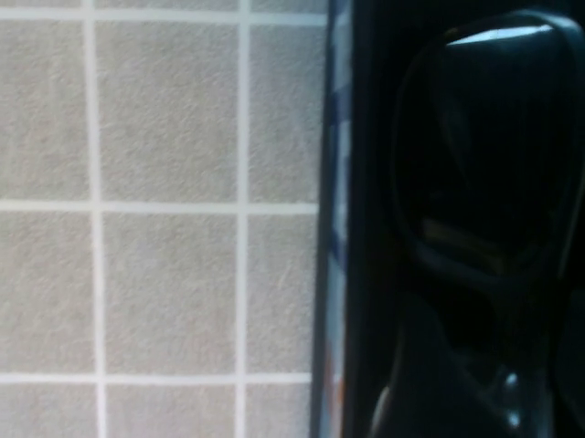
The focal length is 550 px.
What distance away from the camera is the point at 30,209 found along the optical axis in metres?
0.15

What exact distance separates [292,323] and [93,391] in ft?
0.20

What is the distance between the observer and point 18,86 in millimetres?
146

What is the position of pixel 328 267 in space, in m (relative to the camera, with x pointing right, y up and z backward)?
(0.012, -0.012, -0.150)

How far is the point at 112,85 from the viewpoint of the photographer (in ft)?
0.48

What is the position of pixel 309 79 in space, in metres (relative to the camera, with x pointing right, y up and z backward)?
(0.007, 0.039, -0.148)

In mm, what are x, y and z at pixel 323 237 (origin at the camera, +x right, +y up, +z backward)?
(11, -4, -154)

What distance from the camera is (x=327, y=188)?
0.491ft

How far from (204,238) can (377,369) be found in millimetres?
58

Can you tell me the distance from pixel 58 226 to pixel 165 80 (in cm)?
4.9

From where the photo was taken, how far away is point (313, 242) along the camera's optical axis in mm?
154

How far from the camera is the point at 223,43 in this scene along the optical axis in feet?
0.48

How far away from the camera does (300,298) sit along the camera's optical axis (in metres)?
0.16

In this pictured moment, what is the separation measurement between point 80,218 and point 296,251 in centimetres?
6.0

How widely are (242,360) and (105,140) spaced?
7.2 centimetres

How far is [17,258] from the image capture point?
0.15m

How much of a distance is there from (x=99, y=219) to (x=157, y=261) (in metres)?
0.02

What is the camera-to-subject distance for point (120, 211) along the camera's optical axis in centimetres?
15.1
